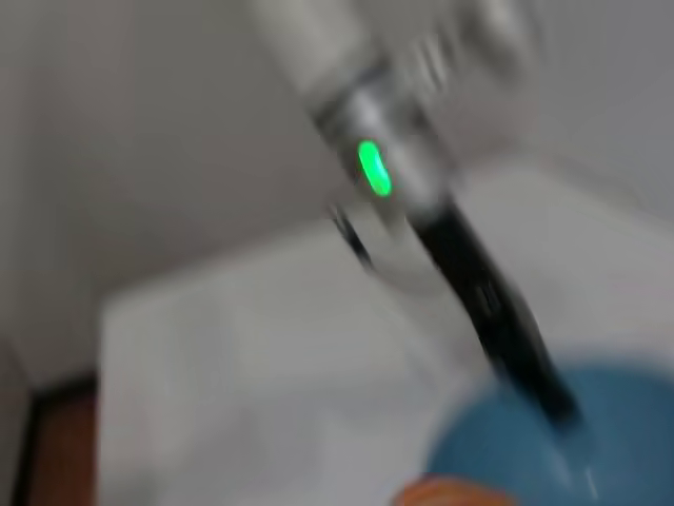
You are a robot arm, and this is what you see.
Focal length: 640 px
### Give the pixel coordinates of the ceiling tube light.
I don't see the ceiling tube light anywhere in the frame.

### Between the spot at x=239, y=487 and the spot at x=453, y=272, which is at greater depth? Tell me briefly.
the spot at x=239, y=487

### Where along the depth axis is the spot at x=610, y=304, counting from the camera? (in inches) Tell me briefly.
22.5 inches, roughly.

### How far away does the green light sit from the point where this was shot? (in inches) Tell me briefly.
About 13.6 inches from the camera.

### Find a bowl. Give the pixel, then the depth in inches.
x=506, y=454, 17.2 inches

